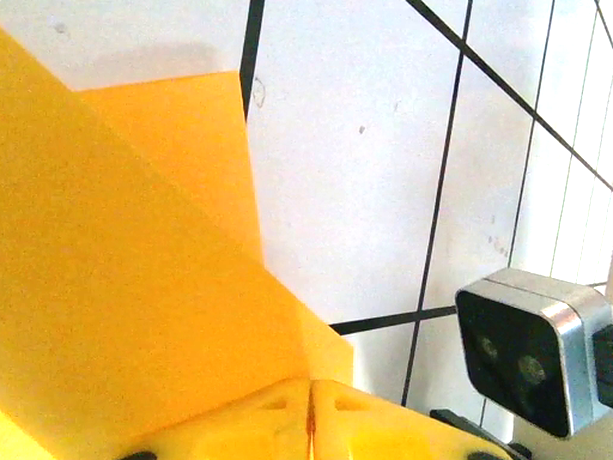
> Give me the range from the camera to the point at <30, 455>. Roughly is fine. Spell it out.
three inches
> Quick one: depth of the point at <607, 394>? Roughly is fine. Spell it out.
five inches
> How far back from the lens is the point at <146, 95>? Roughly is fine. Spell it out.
three inches
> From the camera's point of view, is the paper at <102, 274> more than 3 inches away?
no
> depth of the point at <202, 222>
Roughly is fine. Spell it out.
three inches
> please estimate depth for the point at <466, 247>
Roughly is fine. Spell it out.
eight inches
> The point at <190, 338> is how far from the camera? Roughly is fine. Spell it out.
three inches
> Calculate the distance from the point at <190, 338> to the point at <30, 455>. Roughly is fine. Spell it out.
one inch
